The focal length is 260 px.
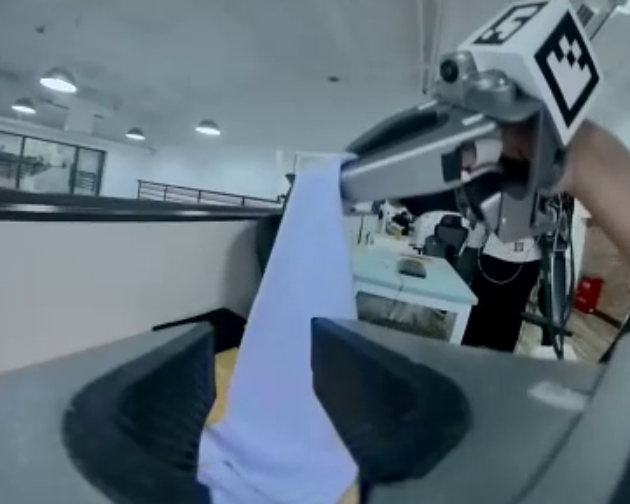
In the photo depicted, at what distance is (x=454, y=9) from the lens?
2.108m

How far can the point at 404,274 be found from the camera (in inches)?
57.39

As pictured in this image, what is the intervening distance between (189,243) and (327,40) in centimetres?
405.7

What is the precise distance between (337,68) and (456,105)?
16.045ft

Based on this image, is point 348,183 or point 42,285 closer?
point 348,183

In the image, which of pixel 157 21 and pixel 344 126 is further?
pixel 344 126

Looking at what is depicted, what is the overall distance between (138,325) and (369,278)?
105.2cm

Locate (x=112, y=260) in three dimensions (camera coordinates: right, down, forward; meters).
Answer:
(-0.334, 0.029, 0.365)

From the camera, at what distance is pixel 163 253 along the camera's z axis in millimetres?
472

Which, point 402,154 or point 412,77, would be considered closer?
point 402,154

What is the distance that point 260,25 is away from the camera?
2745 millimetres

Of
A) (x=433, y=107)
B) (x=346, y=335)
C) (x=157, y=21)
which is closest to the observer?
(x=346, y=335)

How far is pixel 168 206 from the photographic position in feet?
1.653

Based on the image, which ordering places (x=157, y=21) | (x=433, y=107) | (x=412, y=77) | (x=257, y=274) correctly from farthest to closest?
(x=412, y=77) > (x=157, y=21) > (x=257, y=274) > (x=433, y=107)

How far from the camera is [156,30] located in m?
2.559

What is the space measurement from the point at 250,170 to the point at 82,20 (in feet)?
13.904

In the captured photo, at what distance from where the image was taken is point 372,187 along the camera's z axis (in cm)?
16.5

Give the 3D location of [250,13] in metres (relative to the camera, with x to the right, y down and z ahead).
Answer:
(-0.710, -3.089, 2.480)

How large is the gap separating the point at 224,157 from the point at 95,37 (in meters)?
3.547

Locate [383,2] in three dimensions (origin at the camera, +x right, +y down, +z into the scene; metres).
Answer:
(0.981, -2.858, 2.302)

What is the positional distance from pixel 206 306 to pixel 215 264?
112 millimetres

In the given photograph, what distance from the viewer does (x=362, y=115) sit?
4.602m

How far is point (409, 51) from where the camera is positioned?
129.14 inches
